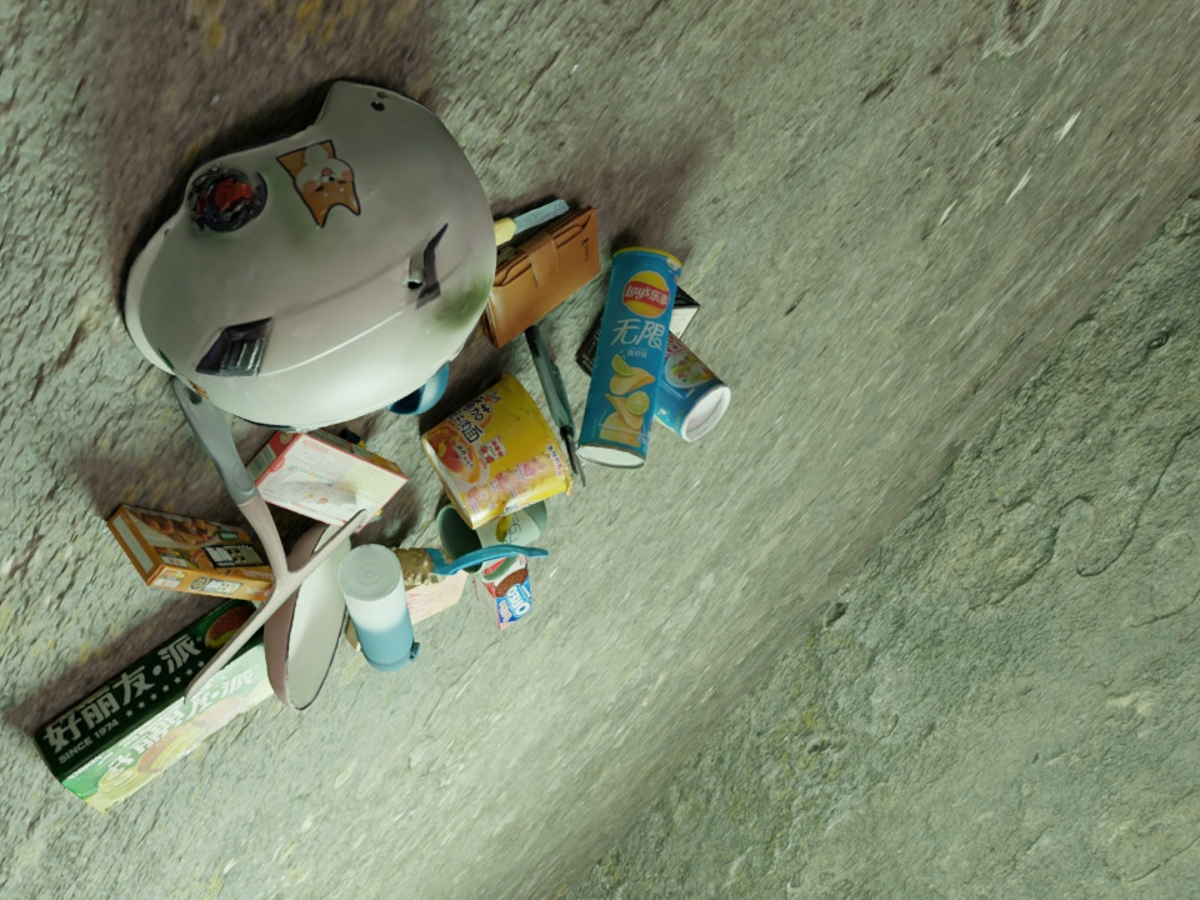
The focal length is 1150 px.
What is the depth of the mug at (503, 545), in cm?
130.9
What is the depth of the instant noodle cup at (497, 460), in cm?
115.2
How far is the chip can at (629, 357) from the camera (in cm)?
112.7
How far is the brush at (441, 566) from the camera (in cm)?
120.0
